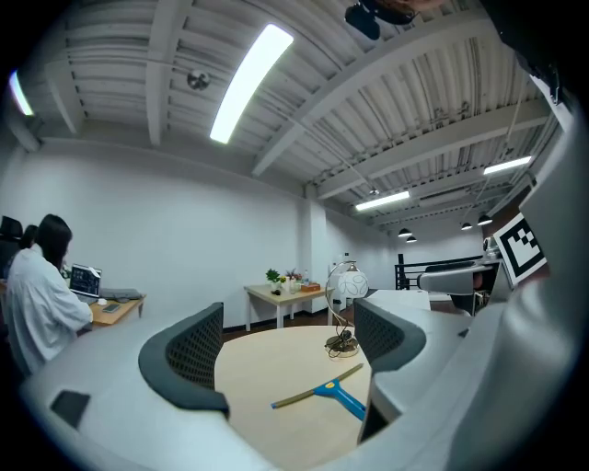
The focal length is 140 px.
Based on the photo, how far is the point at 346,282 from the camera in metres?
0.528

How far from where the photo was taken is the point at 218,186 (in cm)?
201.2

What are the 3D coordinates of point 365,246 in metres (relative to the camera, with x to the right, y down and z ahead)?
(3.019, 0.510, 5.418)

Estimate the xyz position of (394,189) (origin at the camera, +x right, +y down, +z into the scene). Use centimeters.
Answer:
(292.0, -127.9, 341.8)

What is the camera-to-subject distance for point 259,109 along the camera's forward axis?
1410 mm

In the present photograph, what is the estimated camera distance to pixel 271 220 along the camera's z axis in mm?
2648

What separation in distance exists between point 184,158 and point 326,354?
2.641m

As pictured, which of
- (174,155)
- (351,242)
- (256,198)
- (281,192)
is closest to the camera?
(174,155)

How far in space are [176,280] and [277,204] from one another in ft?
7.122

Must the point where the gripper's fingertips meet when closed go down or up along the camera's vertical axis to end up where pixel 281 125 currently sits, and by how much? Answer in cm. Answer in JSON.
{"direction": "up", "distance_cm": 161.7}

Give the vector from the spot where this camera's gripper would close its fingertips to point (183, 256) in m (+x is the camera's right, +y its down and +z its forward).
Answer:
(-1.515, 0.253, 1.494)

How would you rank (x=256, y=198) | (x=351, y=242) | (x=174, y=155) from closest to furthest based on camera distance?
(x=174, y=155)
(x=256, y=198)
(x=351, y=242)

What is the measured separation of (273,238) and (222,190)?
1.253 meters

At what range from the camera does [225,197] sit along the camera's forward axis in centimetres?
208.6

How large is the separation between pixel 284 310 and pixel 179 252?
211.9 cm

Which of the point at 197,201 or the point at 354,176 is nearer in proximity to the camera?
the point at 197,201

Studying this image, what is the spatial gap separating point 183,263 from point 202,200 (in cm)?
95.9

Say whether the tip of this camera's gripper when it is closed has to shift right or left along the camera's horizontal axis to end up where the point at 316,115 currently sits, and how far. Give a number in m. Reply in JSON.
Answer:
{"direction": "right", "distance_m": 0.245}

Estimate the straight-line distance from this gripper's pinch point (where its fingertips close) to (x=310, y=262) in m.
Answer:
2.877

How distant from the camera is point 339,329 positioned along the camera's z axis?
64.8cm

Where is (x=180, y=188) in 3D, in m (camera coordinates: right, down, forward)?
(-1.620, -0.660, 1.623)

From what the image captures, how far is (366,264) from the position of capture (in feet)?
17.344

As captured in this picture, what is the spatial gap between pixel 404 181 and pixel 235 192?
4130 millimetres

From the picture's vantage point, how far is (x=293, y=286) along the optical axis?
1767 millimetres

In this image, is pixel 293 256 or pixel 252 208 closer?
pixel 252 208

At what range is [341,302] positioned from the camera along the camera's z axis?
9.618 feet

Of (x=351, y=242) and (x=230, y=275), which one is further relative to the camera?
(x=351, y=242)
